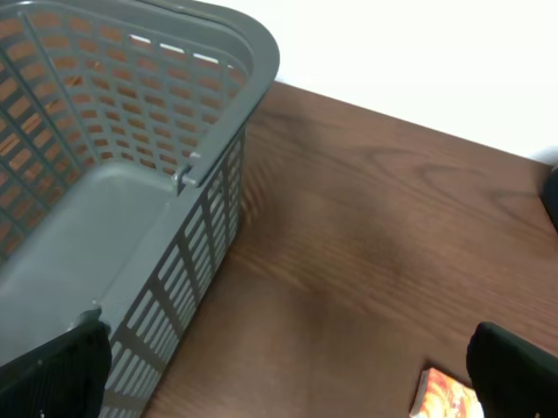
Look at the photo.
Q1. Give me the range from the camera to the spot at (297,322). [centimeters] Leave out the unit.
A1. 46.0

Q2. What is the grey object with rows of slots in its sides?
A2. It is a plastic basket.

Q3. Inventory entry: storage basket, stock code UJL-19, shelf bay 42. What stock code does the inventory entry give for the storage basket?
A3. The stock code is UJL-19.

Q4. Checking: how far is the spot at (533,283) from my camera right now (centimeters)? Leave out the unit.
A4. 49.0

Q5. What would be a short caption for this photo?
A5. Plastic basket on a brown wooden surface

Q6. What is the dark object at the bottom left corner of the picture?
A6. It is one of the gripper's black fingers.

